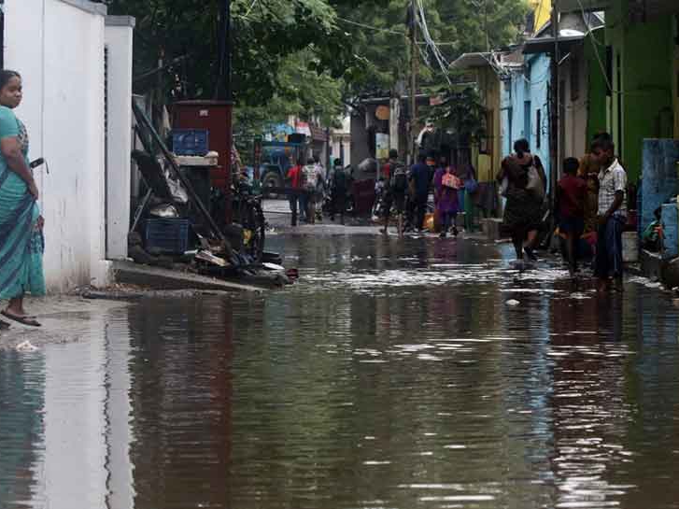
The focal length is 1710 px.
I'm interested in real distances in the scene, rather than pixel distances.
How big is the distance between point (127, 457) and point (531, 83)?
32642mm

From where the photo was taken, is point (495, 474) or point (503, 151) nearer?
point (495, 474)

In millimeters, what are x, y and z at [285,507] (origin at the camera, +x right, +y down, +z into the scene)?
(-207, 966, 6543)

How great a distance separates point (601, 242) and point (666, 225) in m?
0.75

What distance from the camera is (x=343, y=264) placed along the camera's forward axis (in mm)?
24017

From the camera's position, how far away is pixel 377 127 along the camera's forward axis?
6586 centimetres

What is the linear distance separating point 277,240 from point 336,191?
52.4ft

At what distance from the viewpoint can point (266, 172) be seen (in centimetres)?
6986

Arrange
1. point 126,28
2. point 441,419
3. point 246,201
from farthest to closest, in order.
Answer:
point 246,201 → point 126,28 → point 441,419

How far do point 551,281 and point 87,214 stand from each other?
19.0ft

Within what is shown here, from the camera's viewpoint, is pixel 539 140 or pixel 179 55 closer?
pixel 179 55

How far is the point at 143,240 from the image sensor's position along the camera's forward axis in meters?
19.4

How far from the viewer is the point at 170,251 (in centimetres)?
1925

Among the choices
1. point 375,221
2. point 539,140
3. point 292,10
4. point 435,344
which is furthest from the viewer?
point 375,221

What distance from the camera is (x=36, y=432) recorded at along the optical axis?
828cm

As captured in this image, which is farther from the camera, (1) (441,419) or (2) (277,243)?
(2) (277,243)

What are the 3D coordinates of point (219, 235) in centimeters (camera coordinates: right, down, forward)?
(-138, -21, 1962)

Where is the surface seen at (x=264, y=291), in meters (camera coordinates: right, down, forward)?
(-0.79, 0.39, 18.11)

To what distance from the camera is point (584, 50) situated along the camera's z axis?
3206cm

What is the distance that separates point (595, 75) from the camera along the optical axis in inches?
1219

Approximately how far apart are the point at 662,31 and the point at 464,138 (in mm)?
16743

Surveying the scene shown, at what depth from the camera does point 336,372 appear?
1082 cm

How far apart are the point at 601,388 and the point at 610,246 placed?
924 centimetres
